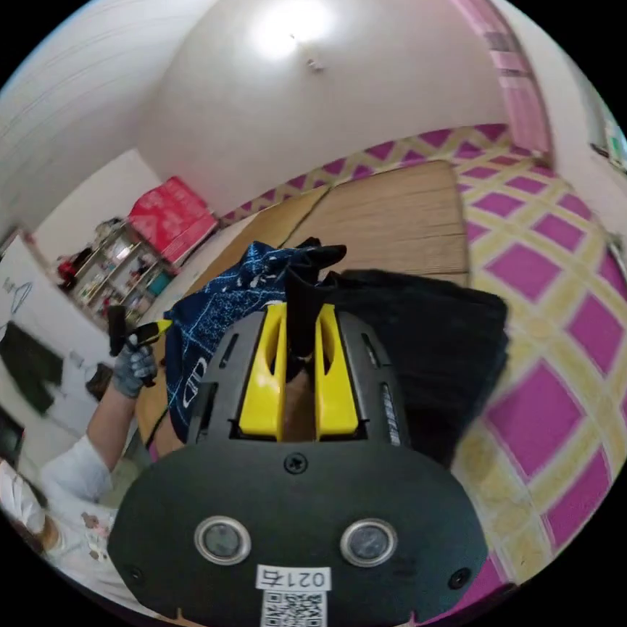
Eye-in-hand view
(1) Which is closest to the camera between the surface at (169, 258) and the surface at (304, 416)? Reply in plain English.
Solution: The surface at (304, 416) is nearer the lens.
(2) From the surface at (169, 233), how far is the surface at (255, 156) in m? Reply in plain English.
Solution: Close to 1.53 meters.
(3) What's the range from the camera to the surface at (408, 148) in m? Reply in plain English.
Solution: Depth: 1.02 meters.
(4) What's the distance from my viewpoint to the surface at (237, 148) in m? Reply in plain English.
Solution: About 1.49 meters from the camera.
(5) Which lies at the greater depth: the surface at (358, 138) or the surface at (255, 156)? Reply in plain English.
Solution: The surface at (255, 156) sits farther back.
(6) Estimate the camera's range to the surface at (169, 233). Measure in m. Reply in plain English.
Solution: Around 2.13 meters.
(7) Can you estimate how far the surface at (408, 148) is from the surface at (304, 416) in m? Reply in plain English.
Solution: roughly 1.59 meters
